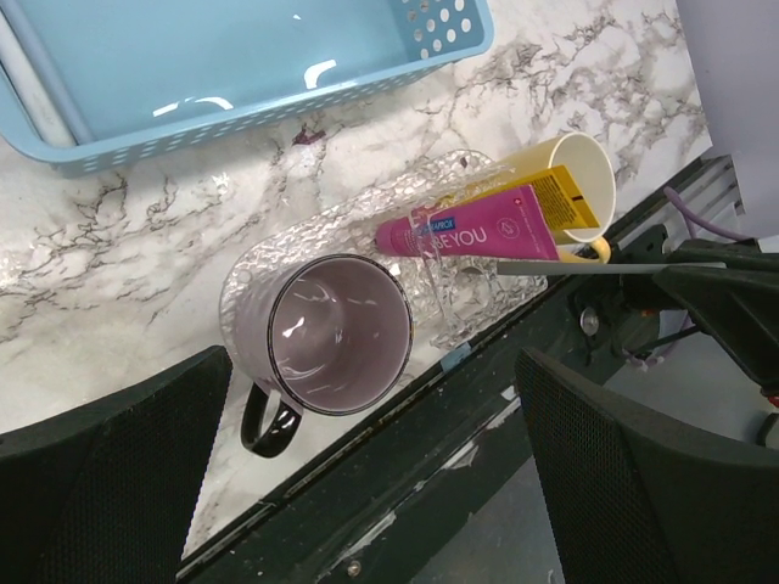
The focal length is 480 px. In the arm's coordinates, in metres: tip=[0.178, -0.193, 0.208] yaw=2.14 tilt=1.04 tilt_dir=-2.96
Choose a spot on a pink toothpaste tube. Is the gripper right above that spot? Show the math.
Pink toothpaste tube: pixel (499, 225)
Spot straight below the gripper: (266, 344)
Offset right in the picture ≈ 0.120 m
Offset up in the picture ≈ 0.065 m
Picture right, in the arm's axes = (cos(yaw), sin(yaw)) = (cos(2.14), sin(2.14)) = (-0.539, 0.842)
Picture up, in the arm's axes = (-sin(yaw), cos(yaw)) = (-0.842, -0.539)
Move = offset right · picture right + offset up · picture up = 0.120 · (-0.539, 0.842) + 0.065 · (-0.842, -0.539) = (-0.119, 0.066) m
Target = tip + move = (0.178, -0.193) + (-0.119, 0.066) = (0.059, -0.127) m
Distance to move = √((-0.119)² + 0.066²) = 0.136 m
Lined up (within 0.02 m)? 0.136 ≥ 0.02, so no
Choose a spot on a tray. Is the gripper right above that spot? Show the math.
Tray: pixel (214, 69)
Spot straight below the gripper: (266, 344)
Offset right in the picture ≈ -0.012 m
Offset up in the picture ≈ 0.176 m
Picture right, in the arm's axes = (cos(yaw), sin(yaw)) = (cos(2.14), sin(2.14)) = (-0.539, 0.842)
Picture up, in the arm's axes = (-sin(yaw), cos(yaw)) = (-0.842, -0.539)
Move = offset right · picture right + offset up · picture up = -0.012 · (-0.539, 0.842) + 0.176 · (-0.842, -0.539) = (-0.142, -0.105) m
Target = tip + move = (0.178, -0.193) + (-0.142, -0.105) = (0.036, -0.298) m
Distance to move = √((-0.142)² + (-0.105)²) = 0.177 m
Lined up (within 0.02 m)? 0.177 ≥ 0.02, so no
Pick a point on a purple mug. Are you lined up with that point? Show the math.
Purple mug: pixel (323, 329)
Spot straight below the gripper: (266, 344)
Offset right in the picture ≈ 0.065 m
Offset up in the picture ≈ 0.006 m
Picture right, in the arm's axes = (cos(yaw), sin(yaw)) = (cos(2.14), sin(2.14)) = (-0.539, 0.842)
Picture up, in the arm's axes = (-sin(yaw), cos(yaw)) = (-0.842, -0.539)
Move = offset right · picture right + offset up · picture up = 0.065 · (-0.539, 0.842) + 0.006 · (-0.842, -0.539) = (-0.040, 0.051) m
Target = tip + move = (0.178, -0.193) + (-0.040, 0.051) = (0.138, -0.142) m
Distance to move = √((-0.040)² + 0.051²) = 0.065 m
Lined up (within 0.02 m)? 0.065 ≥ 0.02, so no
